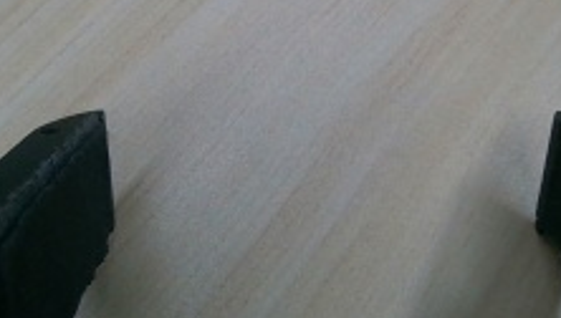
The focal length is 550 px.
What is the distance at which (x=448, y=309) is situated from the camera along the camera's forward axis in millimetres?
101

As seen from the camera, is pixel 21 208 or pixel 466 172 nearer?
pixel 21 208

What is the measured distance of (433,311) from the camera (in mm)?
101

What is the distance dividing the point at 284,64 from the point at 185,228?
41mm

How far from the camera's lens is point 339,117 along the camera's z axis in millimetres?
115

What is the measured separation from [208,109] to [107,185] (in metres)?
0.033

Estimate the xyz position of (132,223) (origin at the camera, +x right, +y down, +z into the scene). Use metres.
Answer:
(-0.028, 0.012, 0.107)

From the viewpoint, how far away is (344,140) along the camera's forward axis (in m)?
0.113

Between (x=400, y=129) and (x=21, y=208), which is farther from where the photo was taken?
(x=400, y=129)

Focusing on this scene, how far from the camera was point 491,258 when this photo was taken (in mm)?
105

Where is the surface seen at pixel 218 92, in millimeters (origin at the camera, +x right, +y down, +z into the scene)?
(-13, -15, 117)

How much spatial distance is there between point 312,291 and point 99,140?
0.152ft

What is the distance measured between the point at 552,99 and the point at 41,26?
4.53 inches

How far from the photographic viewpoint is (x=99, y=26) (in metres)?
0.123

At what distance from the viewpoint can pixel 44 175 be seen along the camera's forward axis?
0.234 ft

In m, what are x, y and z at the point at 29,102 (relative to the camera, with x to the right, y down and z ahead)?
(-0.054, -0.012, 0.116)

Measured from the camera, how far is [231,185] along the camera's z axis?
0.109m

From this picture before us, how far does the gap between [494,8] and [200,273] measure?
89 millimetres

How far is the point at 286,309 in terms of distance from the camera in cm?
10.1

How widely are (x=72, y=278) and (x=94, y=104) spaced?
49 mm
